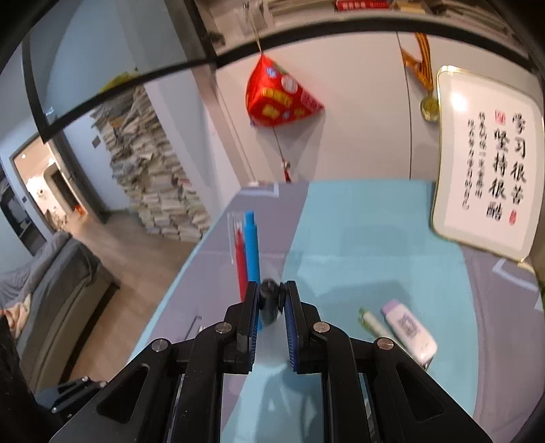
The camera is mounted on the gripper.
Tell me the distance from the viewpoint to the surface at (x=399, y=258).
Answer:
Maybe 23 cm.
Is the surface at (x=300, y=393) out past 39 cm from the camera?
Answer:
no
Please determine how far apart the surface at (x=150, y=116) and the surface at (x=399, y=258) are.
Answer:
Just about 95 cm.
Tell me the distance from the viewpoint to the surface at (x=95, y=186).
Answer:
Maybe 221 cm.
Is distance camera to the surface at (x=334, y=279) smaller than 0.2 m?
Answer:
no
